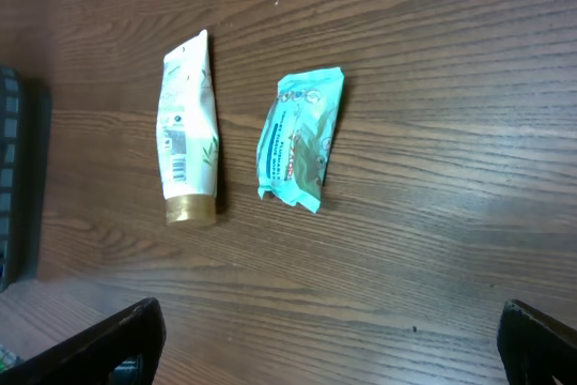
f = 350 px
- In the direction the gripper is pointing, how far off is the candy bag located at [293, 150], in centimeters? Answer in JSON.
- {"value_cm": 20.6}
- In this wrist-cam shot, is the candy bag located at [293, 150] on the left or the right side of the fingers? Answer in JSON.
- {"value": "left"}
